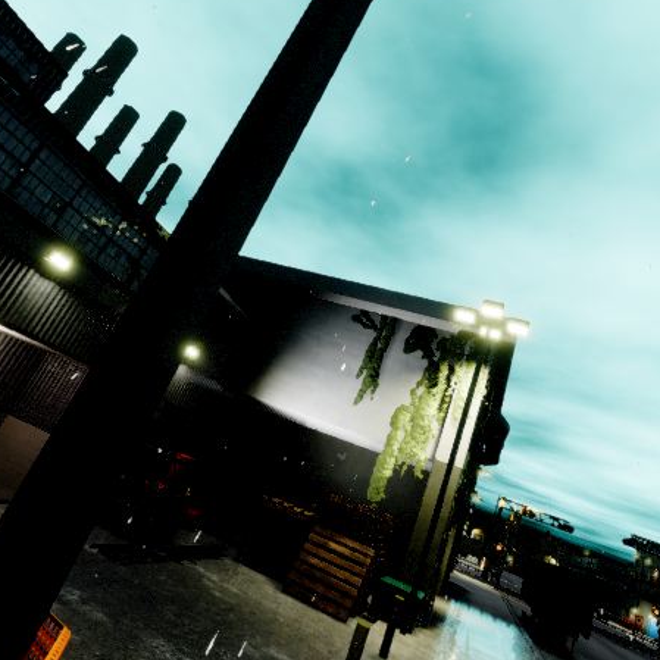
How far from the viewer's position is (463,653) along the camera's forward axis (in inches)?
540

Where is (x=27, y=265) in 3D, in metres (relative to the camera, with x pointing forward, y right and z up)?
(10.84, -6.69, 1.46)

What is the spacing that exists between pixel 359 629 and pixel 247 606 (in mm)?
4699

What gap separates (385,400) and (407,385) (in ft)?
3.38

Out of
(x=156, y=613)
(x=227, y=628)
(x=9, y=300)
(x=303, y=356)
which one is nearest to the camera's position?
(x=156, y=613)

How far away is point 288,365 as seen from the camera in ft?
65.7

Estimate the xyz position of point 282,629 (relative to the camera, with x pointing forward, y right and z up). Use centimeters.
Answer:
(1022, -94, -626)

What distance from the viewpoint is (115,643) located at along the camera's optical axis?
696 cm

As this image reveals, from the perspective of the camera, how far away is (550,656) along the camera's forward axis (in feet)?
68.4

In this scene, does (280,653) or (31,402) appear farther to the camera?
(31,402)

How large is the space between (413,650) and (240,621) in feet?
16.3

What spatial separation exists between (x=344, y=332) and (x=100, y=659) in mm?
14594

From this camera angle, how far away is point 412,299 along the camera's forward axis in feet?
61.0

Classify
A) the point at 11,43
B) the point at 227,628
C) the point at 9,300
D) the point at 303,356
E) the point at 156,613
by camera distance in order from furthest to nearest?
the point at 303,356
the point at 11,43
the point at 9,300
the point at 227,628
the point at 156,613

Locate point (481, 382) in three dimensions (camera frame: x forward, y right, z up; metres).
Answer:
(17.00, 5.59, -1.93)

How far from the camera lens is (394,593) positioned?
1391 cm

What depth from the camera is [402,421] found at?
17.7 metres

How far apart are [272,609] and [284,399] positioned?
8.92 meters

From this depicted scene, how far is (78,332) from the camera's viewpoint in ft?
41.0

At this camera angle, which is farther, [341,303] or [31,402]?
[341,303]

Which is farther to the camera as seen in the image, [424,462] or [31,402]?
[424,462]

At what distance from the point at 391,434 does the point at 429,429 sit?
4.68 feet

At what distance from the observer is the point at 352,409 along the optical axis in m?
18.5
